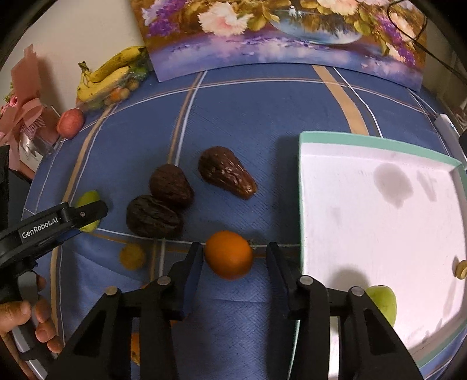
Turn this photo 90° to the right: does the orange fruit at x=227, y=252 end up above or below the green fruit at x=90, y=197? below
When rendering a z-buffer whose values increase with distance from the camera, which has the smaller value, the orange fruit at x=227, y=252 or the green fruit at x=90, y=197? the orange fruit
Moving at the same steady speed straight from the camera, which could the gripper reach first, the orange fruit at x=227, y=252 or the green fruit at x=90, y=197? the orange fruit
